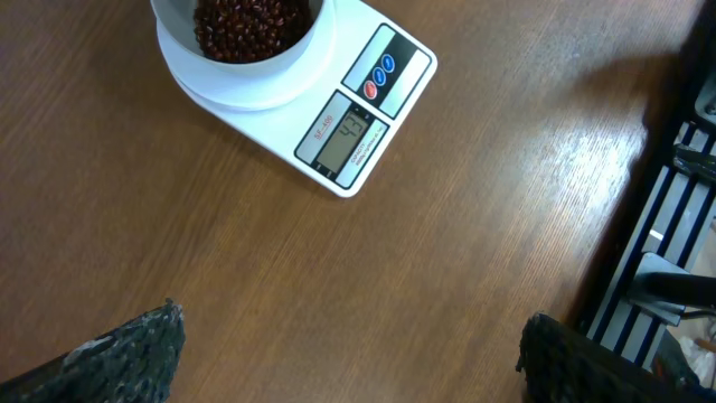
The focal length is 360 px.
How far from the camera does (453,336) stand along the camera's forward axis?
315 millimetres

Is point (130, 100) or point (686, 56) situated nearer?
point (130, 100)

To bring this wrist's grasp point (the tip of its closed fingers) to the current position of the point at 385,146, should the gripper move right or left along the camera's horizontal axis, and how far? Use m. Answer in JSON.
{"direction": "right", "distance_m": 0.024}

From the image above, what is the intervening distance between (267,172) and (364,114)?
0.10 metres

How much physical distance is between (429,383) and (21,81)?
1.451 feet

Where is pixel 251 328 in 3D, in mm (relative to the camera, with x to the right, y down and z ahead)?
(-91, 107, 306)

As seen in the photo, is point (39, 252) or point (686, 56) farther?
point (686, 56)

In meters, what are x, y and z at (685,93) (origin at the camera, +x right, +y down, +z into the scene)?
(0.312, -0.104, 0.344)

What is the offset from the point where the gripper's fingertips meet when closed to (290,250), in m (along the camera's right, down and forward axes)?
(-0.058, 0.008, 0.219)

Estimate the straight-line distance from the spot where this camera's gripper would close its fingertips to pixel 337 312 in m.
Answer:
0.23

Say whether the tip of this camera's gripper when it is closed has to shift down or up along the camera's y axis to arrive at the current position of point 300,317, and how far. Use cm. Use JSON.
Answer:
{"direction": "down", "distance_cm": 6.4}

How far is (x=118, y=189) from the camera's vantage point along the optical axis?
0.31 meters

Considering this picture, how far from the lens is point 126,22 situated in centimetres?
32.7

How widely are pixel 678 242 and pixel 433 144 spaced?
23.2 centimetres

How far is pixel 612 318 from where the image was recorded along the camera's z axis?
0.31 m

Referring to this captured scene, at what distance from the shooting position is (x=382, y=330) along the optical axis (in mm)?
312

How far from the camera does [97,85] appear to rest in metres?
0.32

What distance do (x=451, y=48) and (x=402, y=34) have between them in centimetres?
5.4

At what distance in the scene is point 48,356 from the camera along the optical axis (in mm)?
294

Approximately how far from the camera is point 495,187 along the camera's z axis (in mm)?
330

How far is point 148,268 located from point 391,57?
275 millimetres

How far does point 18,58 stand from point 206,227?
226 mm

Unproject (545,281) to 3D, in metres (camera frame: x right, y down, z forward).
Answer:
(0.168, 0.071, 0.325)

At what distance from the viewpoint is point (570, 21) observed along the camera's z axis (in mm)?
351
